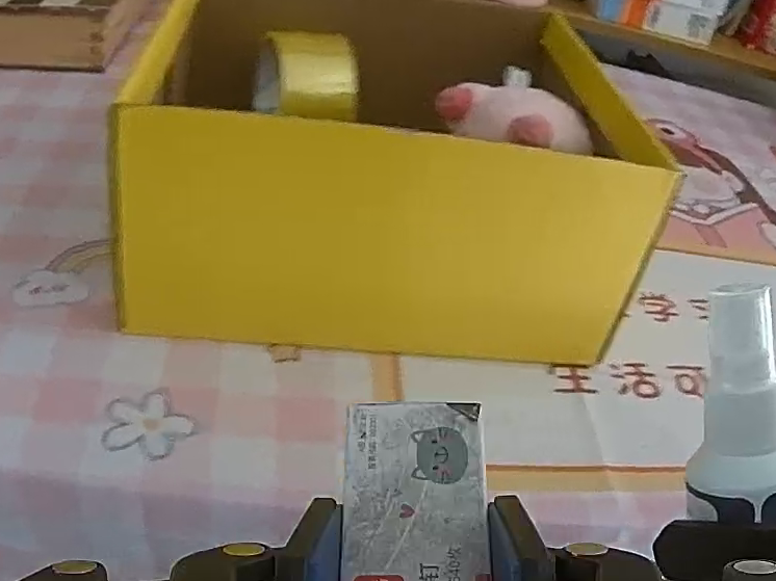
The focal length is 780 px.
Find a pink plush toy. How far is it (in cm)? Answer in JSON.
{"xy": [513, 115], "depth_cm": 37.6}
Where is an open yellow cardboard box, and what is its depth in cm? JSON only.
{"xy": [378, 244], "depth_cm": 32.8}
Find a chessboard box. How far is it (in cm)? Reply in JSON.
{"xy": [35, 17], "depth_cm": 50.7}
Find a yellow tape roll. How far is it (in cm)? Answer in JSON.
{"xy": [310, 76], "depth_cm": 41.1}
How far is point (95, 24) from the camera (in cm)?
52.0
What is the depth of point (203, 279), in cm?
32.9
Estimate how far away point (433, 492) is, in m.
0.152
